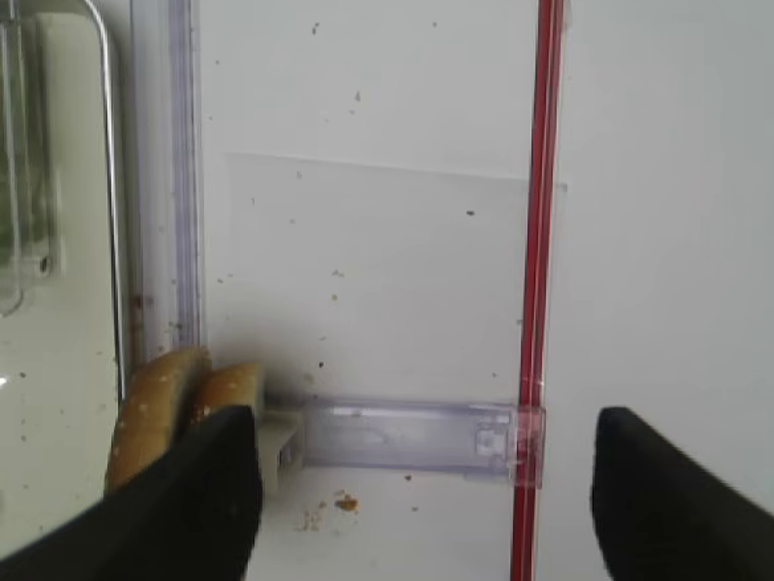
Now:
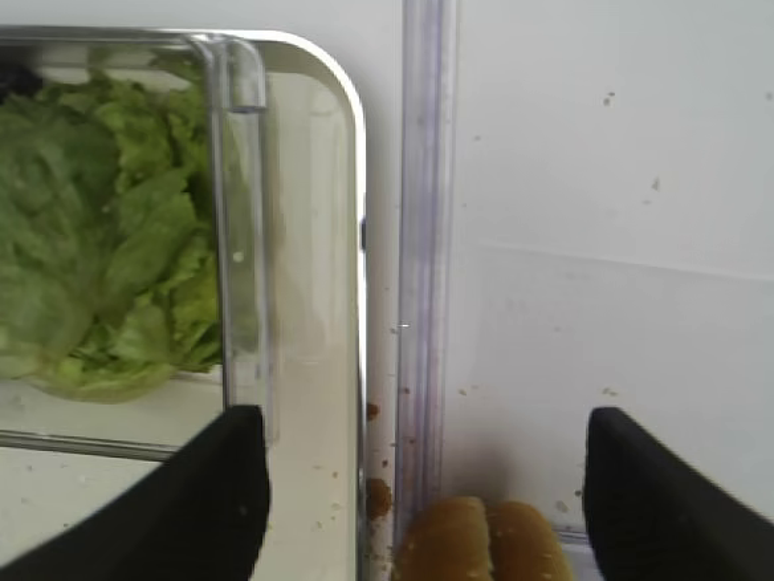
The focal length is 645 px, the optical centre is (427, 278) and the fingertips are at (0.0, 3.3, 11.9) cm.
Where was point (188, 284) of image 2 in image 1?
out of view
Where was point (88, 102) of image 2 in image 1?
out of view
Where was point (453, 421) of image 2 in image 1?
[214, 306]
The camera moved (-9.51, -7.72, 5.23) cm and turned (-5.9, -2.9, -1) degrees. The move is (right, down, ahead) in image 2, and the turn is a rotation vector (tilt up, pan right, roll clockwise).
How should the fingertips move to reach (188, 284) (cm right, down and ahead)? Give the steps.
In image 1: out of view, so can't triangulate
Estimated depth: about 23.2 cm
Right of the camera = (x - centre x) * depth / focal length = (188 - 427) * 23.2 / 645 = -8.6 cm
Down from the camera = (y - centre y) * depth / focal length = (284 - 278) * 23.2 / 645 = 0.2 cm
From the fingertips = (right, down, depth) - fingertips = (-8.6, 0.2, 23.2) - (0.0, 3.3, 11.9) = (-8.6, -3.1, 11.3) cm
Would the fingertips close on that exact spot? no
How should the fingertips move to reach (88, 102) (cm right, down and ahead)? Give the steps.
In image 1: out of view, so can't triangulate
Estimated depth: about 22.7 cm
Right of the camera: about -11.8 cm
Down from the camera: about -6.1 cm
From the fingertips = (right, down, depth) - fingertips = (-11.8, -6.1, 22.7) - (0.0, 3.3, 11.9) = (-11.8, -9.4, 10.8) cm
Would the fingertips close on that exact spot? no
